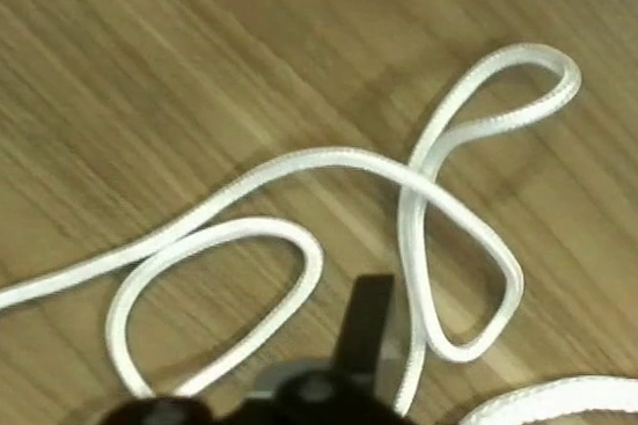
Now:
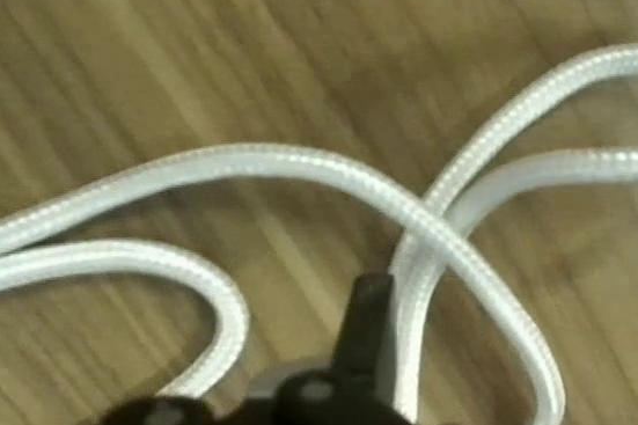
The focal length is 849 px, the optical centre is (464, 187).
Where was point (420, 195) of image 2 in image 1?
[405, 161]
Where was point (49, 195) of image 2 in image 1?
[197, 200]
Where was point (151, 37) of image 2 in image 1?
[233, 102]
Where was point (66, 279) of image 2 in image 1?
[215, 247]
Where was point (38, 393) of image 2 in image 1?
[214, 315]
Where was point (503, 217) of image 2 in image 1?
[459, 162]
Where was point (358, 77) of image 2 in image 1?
[354, 98]
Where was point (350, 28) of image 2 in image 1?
[343, 72]
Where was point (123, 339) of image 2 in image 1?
[254, 276]
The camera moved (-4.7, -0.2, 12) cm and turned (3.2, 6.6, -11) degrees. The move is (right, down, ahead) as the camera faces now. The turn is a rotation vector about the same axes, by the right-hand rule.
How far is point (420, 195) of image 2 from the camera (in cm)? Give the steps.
Match in image 1: (405, 161)
Lens distortion: small
Without the rotation = (405, 161) rotated by (-3.2, -6.6, 11) degrees = (308, 188)
Disparity in x = 308 - 420 = -112 px
Pixels from centre = 308 - 464 = -156 px
Depth = (focal length · move right - pixels from centre · move ahead) / disparity = (849 · (-4.7) - (-156) · 12) / (-112) = (-3990.3 - (-1872)) / (-112) = -2118.3 / (-112) = 18.9 cm
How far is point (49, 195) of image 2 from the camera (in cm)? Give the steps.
Match in image 1: (197, 200)
Lens distortion: small
Without the rotation = (197, 200) rotated by (-3.2, -6.6, 11) degrees = (83, 186)
Disparity in x = 83 - 49 = 34 px
Pixels from centre = 83 - 464 = -381 px
Depth = (focal length · move right - pixels from centre · move ahead) / disparity = (849 · (-4.7) - (-381) · 12) / 34 = (-3990.3 - (-4572)) / 34 = 581.7 / 34 = 17.1 cm
